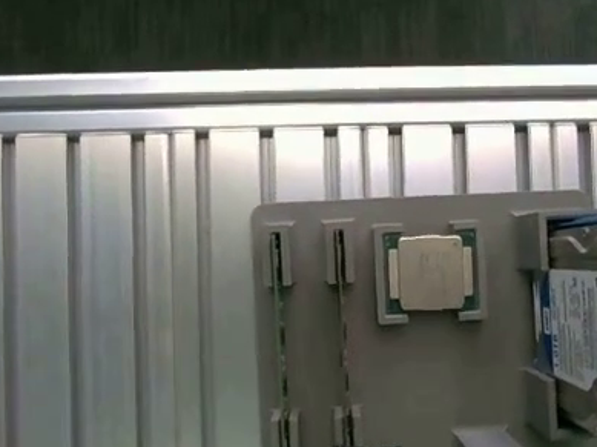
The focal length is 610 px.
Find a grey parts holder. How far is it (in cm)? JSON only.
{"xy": [436, 370], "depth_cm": 36.5}
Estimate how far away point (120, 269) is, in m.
0.370
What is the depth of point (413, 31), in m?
1.242
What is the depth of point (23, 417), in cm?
36.5
